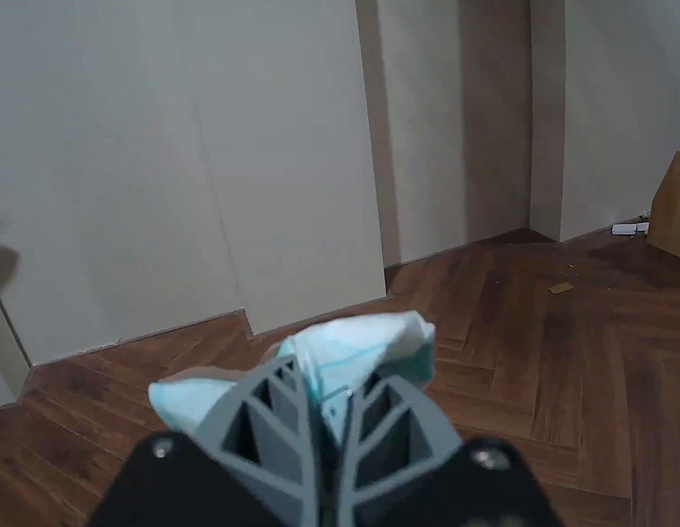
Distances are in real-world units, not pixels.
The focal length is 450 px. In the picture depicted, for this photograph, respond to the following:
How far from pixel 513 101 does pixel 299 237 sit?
3.401ft

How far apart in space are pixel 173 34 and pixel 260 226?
0.632 m

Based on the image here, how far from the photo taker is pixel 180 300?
60.82 inches

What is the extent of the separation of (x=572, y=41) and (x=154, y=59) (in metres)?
1.423

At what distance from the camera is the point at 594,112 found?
1606 mm

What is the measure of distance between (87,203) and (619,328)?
65.51 inches

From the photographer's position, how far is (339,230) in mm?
1435

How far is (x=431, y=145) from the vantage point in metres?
1.650

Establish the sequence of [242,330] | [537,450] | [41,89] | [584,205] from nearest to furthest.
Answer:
[537,450]
[41,89]
[242,330]
[584,205]

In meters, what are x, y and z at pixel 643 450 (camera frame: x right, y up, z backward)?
(0.654, -0.406, -0.883)

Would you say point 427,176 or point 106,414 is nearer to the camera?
point 106,414

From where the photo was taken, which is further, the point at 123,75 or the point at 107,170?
the point at 107,170

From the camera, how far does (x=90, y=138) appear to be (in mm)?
1254

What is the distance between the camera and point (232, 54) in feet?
3.724

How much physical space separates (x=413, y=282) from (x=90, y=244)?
1.123 metres

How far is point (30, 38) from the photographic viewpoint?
109.5cm

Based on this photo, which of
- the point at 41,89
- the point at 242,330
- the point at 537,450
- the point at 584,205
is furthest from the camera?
the point at 584,205

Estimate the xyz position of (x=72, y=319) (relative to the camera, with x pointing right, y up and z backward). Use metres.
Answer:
(-0.917, -0.202, -1.446)

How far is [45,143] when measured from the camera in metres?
1.217

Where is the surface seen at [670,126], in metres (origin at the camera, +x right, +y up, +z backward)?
(1.466, 0.592, -1.781)

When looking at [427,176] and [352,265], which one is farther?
[427,176]

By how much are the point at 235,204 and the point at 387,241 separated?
0.679 m

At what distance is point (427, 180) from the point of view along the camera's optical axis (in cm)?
169.9
